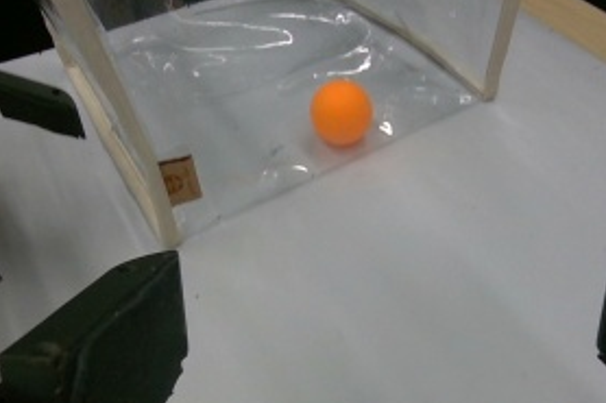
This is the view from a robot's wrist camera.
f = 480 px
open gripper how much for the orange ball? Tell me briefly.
The orange ball: about 3.9 cm.
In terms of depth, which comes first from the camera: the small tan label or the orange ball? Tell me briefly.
Pretty sure it's the small tan label.
